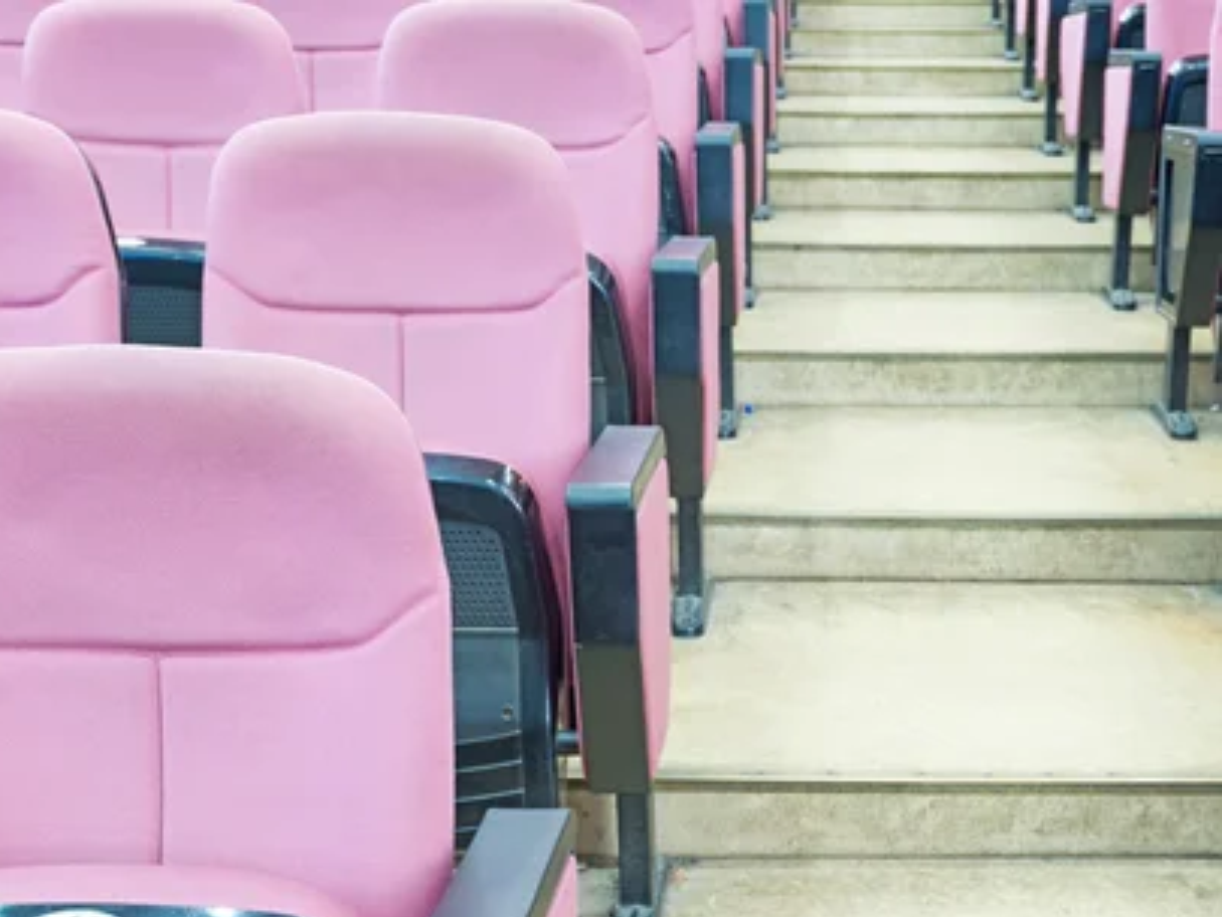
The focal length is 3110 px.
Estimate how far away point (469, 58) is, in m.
4.29
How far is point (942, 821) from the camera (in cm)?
378.5
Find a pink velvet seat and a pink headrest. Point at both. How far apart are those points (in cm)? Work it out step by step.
Pink velvet seat: pixel (414, 276), depth ≈ 353.6 cm
Pink headrest: pixel (134, 505), depth ≈ 267.2 cm
Offset across the image ≈ 38.9 cm
Depth offset = 353.6 − 267.2 = 86.4 cm
Distance = √(offset across the image² + depth offset²) = √(38.9² + 86.4²) = 94.8 cm
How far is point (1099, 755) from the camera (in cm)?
382.0
